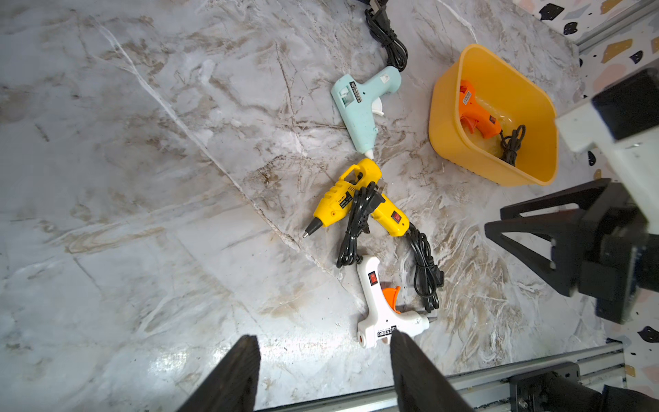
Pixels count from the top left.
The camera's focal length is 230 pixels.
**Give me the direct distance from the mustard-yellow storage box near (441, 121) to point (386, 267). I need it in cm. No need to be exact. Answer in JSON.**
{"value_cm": 22}

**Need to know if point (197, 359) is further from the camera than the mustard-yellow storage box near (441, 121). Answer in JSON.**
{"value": false}

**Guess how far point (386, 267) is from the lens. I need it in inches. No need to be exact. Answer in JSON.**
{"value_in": 13}

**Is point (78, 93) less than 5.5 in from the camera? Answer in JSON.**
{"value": false}

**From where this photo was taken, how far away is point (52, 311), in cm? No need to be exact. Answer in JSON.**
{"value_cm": 20}

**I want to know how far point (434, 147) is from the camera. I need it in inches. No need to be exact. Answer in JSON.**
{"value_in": 15}

